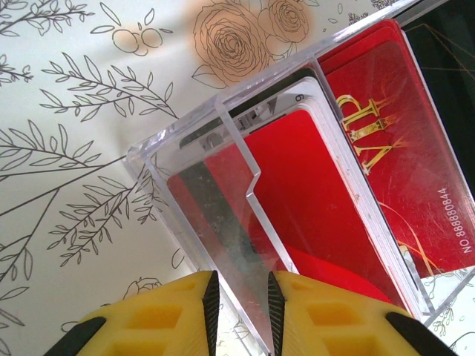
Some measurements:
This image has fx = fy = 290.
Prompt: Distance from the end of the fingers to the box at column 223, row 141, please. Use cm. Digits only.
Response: 4.6

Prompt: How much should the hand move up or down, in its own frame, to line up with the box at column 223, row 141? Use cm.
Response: up 4.4

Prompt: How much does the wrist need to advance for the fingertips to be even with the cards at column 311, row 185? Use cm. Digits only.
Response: 0.6

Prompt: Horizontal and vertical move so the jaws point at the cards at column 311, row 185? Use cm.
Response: right 1.9, up 3.3

